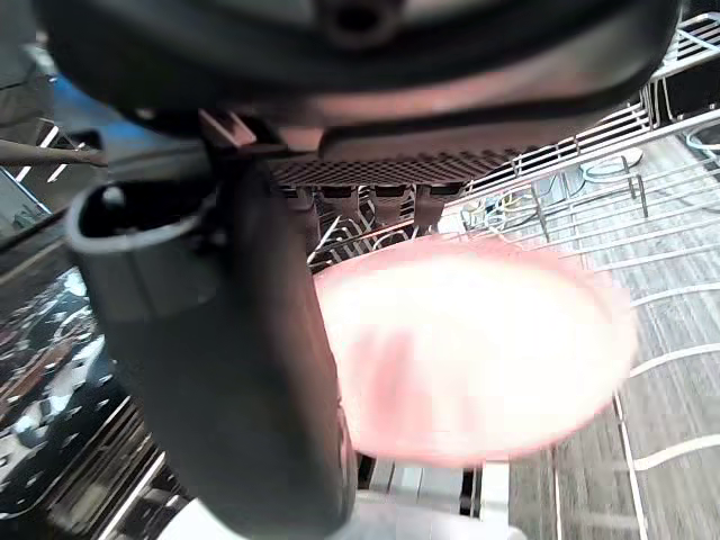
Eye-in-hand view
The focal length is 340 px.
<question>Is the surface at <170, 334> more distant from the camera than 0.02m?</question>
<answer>yes</answer>
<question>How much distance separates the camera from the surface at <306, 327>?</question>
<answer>Roughly 0.066m.</answer>
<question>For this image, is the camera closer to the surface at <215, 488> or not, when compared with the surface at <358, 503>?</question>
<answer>yes</answer>
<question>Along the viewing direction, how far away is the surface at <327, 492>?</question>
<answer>0.081m from the camera.</answer>
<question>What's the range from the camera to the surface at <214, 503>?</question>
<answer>I'd estimate 0.073m.</answer>
